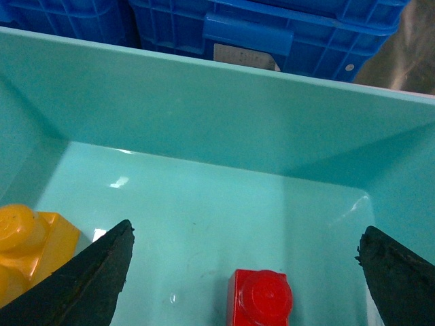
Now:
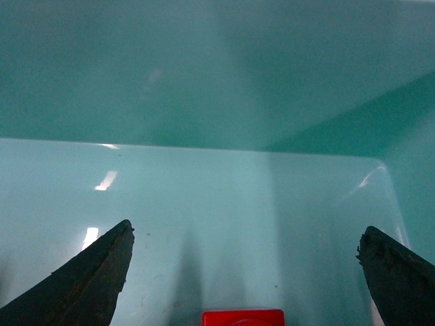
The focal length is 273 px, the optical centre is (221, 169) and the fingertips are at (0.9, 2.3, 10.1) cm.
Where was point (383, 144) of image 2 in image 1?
[368, 179]
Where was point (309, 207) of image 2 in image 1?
[310, 219]
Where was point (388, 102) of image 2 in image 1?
[371, 150]
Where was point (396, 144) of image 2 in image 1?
[377, 180]
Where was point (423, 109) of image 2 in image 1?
[395, 156]
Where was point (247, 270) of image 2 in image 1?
[262, 256]
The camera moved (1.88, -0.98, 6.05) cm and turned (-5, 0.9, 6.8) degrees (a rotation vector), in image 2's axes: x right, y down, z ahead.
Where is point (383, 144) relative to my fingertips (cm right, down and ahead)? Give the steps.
Match in image 1: (368, 179)
Lens distortion: small
With the camera's turn undone = (368, 179) rotated by (5, -0.9, -6.8) degrees = (362, 138)
Shift in x = 362 - 383 = -21 px
Pixels from centre = 362 - 221 = 141 px
Depth = (focal length * move right - pixels from centre * move ahead) / shift = (273 * 1.88 - 141 * 6.05) / (-21) = (513.24 - 853.05) / (-21) = -339.81 / (-21) = 16.2 cm
Right of the camera = (x - centre x) * depth / focal length = (383 - 221) * 16.2 / 273 = 9.6 cm
Down from the camera = (y - centre y) * depth / focal length = (144 - 169) * 16.2 / 273 = -1.5 cm
Offset = (right, down, depth) - fingertips = (9.6, -1.5, 16.2) - (0.9, 2.3, 10.1) = (8.7, -3.8, 6.1) cm
Is that point where the fingertips would close? no
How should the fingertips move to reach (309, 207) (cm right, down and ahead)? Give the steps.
Match in image 1: (310, 219)
Lens distortion: small
With the camera's turn undone = (310, 219) rotated by (5, -0.9, -6.8) degrees = (308, 184)
Shift in y = 184 - 207 = -23 px
Pixels from centre = 184 - 169 = 15 px
Depth = (focal length * move down - pixels from centre * move ahead) / shift = (273 * (-0.98) - 15 * 6.05) / (-23) = (-267.54 - 90.75) / (-23) = -358.29 / (-23) = 15.6 cm
Right of the camera = (x - centre x) * depth / focal length = (309 - 221) * 15.6 / 273 = 5.0 cm
Down from the camera = (y - centre y) * depth / focal length = (207 - 169) * 15.6 / 273 = 2.2 cm
Offset = (right, down, depth) - fingertips = (5.0, 2.2, 15.6) - (0.9, 2.3, 10.1) = (4.1, -0.1, 5.5) cm
Is that point where the fingertips would close? no
